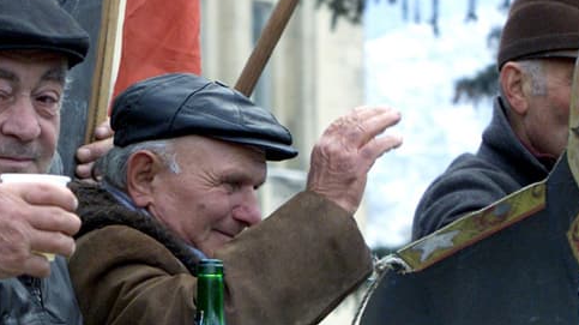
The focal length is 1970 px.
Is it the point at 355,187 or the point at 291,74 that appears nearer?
the point at 355,187

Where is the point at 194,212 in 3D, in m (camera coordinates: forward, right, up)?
(3.94, -0.19, -0.10)

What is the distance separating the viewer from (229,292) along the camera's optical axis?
361 cm

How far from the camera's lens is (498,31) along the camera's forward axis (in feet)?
57.5

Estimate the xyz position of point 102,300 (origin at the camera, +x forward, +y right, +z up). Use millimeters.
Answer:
(3745, -356, -263)

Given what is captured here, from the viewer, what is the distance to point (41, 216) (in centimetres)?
268

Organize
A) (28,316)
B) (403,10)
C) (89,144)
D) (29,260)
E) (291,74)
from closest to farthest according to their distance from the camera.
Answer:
(29,260)
(28,316)
(89,144)
(403,10)
(291,74)

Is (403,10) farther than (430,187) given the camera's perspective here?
Yes

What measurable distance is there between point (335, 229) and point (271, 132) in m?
0.34

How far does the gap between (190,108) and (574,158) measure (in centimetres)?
83

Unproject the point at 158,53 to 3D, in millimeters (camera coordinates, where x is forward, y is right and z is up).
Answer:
(5001, -331, 277)

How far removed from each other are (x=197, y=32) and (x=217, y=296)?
1.97 meters

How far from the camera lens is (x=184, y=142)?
3934mm

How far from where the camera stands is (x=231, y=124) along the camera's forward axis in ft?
12.8

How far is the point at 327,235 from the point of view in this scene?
3.65 metres

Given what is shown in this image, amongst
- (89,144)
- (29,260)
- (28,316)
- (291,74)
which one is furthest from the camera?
(291,74)

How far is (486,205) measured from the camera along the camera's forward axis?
4490 mm

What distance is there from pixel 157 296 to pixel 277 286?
226 mm

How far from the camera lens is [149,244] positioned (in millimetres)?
3799

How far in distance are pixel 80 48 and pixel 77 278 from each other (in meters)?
0.45

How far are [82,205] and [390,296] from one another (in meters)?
0.65

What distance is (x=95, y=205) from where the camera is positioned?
390cm

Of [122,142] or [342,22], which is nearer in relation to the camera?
[122,142]
